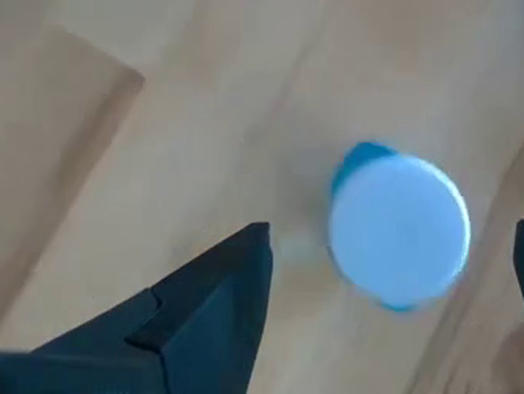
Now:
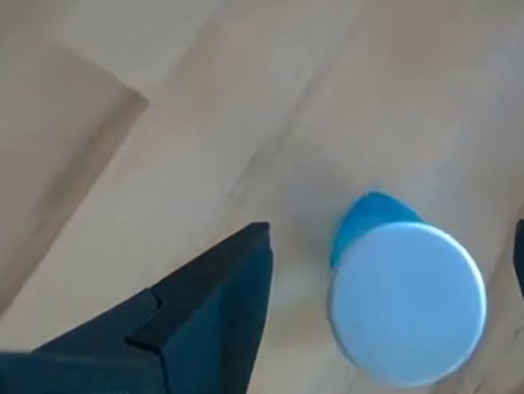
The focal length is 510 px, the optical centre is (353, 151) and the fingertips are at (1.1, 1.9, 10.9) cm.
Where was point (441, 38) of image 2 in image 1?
[426, 0]
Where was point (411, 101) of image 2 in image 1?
[400, 58]
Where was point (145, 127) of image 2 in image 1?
[143, 104]
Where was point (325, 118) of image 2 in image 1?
[318, 79]
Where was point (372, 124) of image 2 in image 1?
[364, 81]
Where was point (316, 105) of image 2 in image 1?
[308, 69]
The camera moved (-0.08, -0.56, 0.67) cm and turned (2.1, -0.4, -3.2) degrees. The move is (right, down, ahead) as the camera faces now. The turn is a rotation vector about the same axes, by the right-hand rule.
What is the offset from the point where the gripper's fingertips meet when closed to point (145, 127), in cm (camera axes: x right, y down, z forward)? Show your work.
Same point in image 1: (143, 104)
Lens distortion: small
With the camera's turn undone = (143, 104) rotated by (-2.1, 0.4, 3.2) degrees = (150, 111)
Shift in y = 111 - 127 = -16 px
Pixels from centre = 111 - 151 = -40 px
Depth = (focal length · move down - pixels from centre · move ahead) / shift = (510 · (-0.56) - (-40) · 0.67) / (-16) = (-285.6 - (-26.8)) / (-16) = -258.8 / (-16) = 16.2 cm
Right of the camera = (x - centre x) · depth / focal length = (145 - 353) · 16.2 / 510 = -6.6 cm
Down from the camera = (y - centre y) · depth / focal length = (127 - 151) · 16.2 / 510 = -0.8 cm
From the fingertips = (right, down, depth) - fingertips = (-6.6, -0.8, 16.2) - (1.1, 1.9, 10.9) = (-7.7, -2.7, 5.3) cm
Would closing now pinch that exact spot? no
